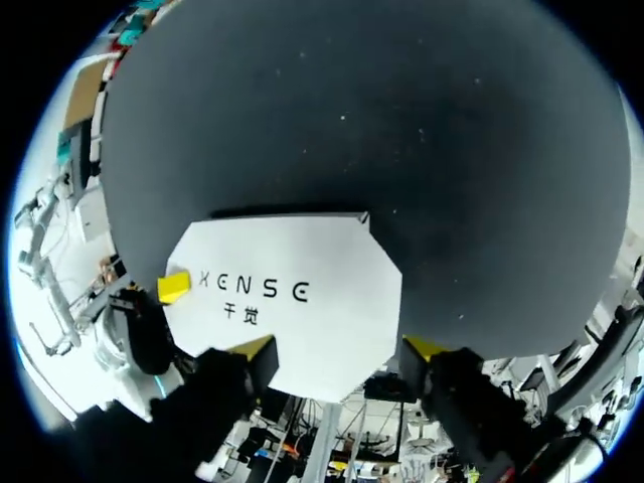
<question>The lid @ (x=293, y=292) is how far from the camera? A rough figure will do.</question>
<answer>16 cm.</answer>
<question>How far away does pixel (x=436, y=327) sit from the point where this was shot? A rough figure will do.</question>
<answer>23 cm.</answer>
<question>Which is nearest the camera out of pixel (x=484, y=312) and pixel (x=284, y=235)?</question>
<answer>Pixel (x=284, y=235).</answer>
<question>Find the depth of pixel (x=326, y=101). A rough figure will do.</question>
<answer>15 cm.</answer>
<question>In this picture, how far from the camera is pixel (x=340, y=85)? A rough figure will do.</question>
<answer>14 cm.</answer>
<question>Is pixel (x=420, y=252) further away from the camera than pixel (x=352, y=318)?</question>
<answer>Yes.</answer>
